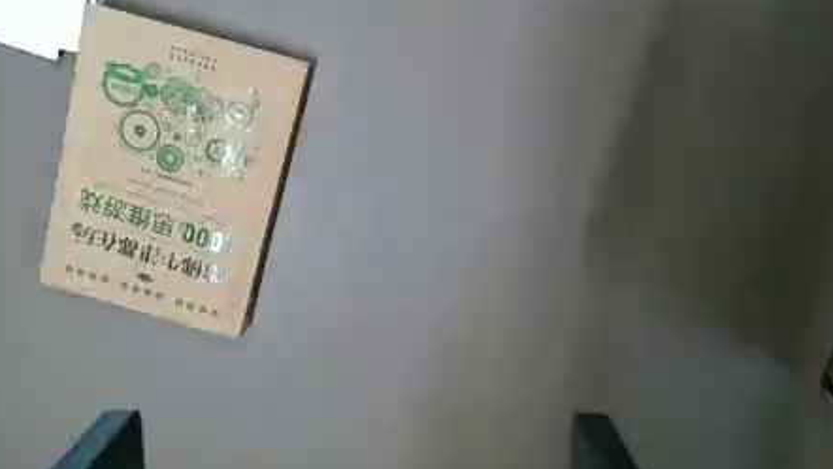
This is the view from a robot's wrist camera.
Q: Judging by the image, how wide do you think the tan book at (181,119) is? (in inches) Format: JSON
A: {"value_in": 7}
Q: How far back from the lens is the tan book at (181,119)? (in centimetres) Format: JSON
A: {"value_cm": 55}
